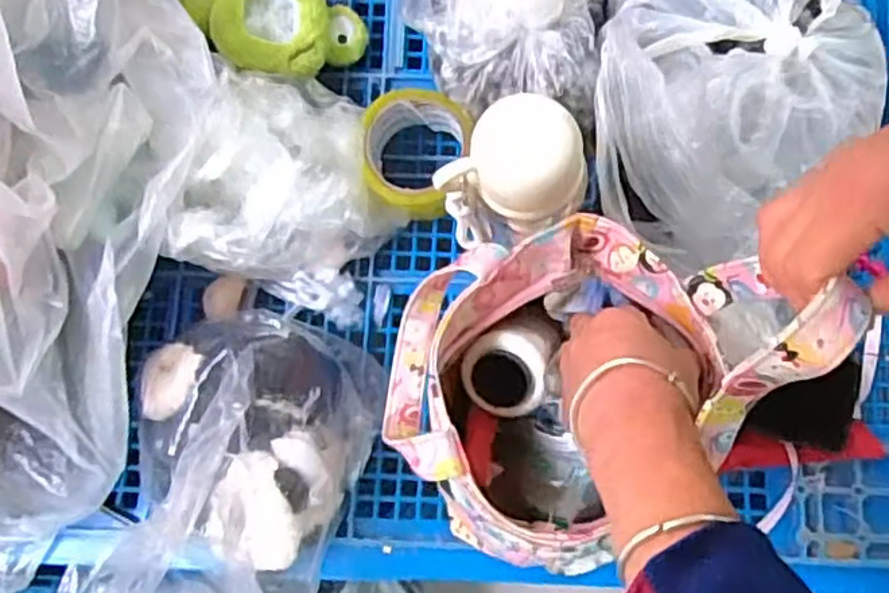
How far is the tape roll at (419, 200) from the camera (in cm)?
66.1
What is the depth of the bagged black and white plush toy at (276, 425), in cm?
59.7
